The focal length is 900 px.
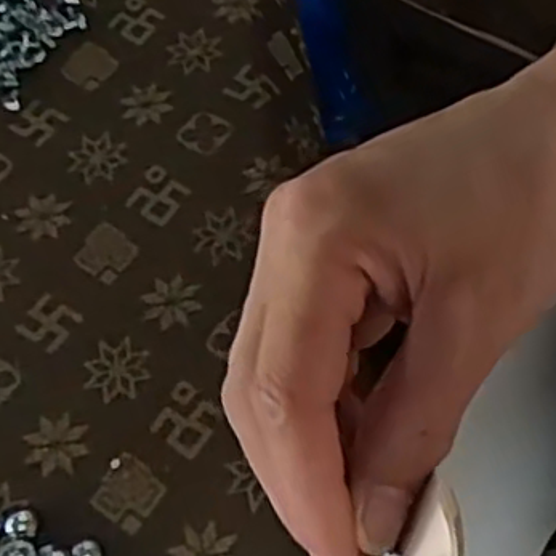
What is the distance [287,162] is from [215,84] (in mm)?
51

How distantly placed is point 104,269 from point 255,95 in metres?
0.097

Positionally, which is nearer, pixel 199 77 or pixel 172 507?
pixel 172 507

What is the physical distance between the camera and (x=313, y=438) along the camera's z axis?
8.52 inches

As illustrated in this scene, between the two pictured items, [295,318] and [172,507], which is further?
[172,507]

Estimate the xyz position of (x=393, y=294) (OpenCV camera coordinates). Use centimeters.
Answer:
(2.9, 0.4, 22.6)

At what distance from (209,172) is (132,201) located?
0.109 feet

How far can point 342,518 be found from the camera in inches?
8.68

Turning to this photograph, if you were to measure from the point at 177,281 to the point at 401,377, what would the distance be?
156 millimetres

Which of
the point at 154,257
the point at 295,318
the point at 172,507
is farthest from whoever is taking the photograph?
the point at 154,257

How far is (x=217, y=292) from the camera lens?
0.359 metres

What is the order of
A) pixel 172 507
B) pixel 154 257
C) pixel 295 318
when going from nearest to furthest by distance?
1. pixel 295 318
2. pixel 172 507
3. pixel 154 257

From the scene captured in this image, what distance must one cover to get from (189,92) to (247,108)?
0.092ft

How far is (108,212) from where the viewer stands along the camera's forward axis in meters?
0.380

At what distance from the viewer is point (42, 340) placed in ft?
1.193

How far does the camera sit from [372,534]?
0.229 meters

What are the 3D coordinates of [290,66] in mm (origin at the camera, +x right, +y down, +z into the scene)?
(6, -99, 416)

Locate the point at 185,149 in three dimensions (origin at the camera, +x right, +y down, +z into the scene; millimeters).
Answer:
(-39, -55, 384)

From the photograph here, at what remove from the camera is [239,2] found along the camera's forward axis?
0.410 metres

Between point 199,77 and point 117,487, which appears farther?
point 199,77

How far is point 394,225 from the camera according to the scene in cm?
21.7

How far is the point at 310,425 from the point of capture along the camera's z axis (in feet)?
0.709

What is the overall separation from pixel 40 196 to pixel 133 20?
0.093 meters
